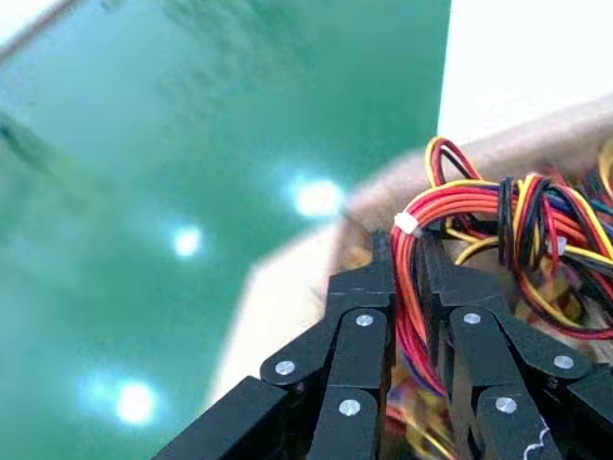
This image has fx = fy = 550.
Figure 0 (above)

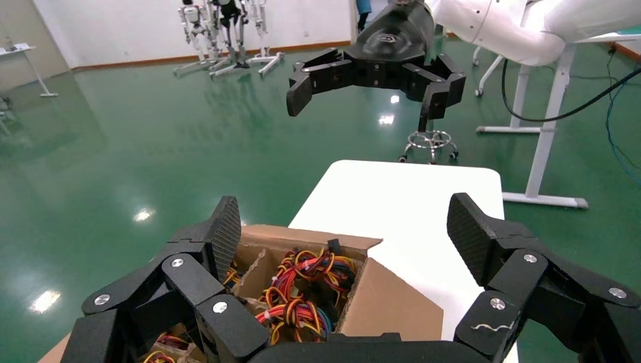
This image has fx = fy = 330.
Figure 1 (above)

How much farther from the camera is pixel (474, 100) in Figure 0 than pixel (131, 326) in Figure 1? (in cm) 62.5 cm.
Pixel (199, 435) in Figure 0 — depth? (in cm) Approximately 9.0 cm.
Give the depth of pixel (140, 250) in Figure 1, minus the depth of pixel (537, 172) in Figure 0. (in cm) 171.9 cm.
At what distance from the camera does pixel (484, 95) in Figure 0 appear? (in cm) Approximately 71.5 cm.
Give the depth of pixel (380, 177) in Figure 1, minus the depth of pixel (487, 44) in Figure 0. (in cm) 31.2 cm.
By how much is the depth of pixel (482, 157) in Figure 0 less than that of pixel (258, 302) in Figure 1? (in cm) 11.3 cm.
